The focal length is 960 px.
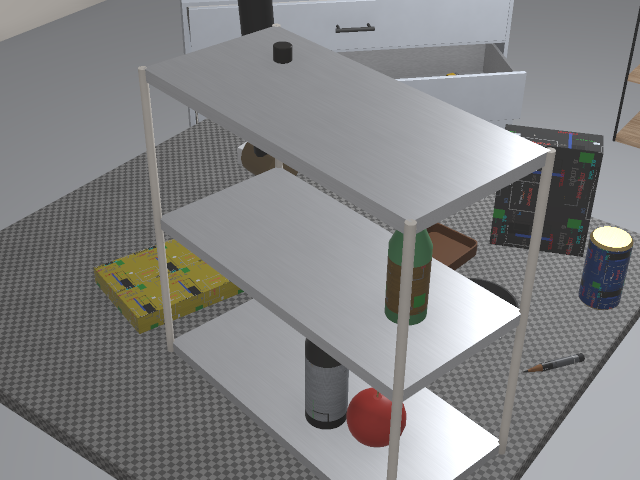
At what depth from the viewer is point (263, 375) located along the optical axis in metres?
1.38

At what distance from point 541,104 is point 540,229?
2.60 m

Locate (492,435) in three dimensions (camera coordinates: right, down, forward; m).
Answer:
(0.230, 0.261, 1.285)

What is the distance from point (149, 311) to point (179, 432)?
23.5 cm

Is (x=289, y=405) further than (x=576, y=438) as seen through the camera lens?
No

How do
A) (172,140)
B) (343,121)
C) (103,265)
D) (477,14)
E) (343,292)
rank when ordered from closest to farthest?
(343,121) → (343,292) → (103,265) → (172,140) → (477,14)

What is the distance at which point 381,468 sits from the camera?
123.6cm

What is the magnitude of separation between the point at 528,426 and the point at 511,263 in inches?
15.20

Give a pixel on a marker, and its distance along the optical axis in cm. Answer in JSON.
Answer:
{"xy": [557, 363], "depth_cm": 141.5}

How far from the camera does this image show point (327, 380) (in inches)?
48.86

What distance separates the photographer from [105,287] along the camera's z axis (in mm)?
1545

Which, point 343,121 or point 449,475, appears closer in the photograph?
point 343,121

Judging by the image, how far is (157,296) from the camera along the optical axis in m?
1.50

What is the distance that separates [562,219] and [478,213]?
0.19m

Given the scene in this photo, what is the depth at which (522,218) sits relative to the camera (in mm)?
1644

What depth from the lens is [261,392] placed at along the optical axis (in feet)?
4.43

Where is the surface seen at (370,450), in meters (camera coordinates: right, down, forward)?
(0.066, 0.276, 1.261)

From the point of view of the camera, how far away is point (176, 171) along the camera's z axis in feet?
6.19

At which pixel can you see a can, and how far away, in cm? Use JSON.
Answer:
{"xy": [605, 268], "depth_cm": 148.8}
